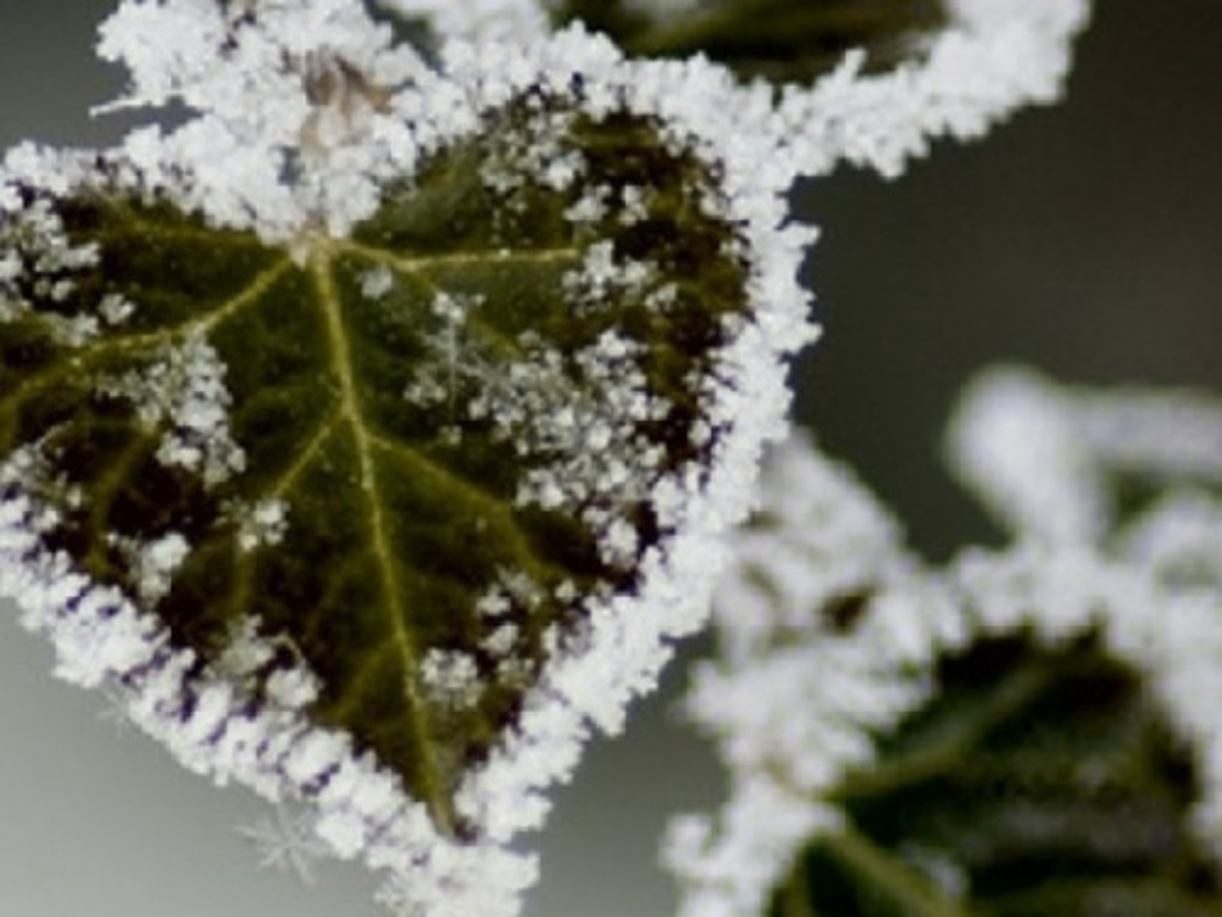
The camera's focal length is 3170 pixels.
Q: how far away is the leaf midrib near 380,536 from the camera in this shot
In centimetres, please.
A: It's 18.7 cm away.
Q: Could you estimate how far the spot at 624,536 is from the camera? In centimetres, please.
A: Close to 18.3 cm.
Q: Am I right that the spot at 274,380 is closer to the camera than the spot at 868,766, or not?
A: Yes
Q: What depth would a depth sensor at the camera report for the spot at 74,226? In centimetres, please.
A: Roughly 18.3 cm from the viewpoint.
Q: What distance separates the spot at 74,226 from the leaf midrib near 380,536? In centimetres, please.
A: Close to 2.5 cm.
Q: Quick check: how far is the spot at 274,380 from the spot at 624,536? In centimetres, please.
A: About 2.3 cm.
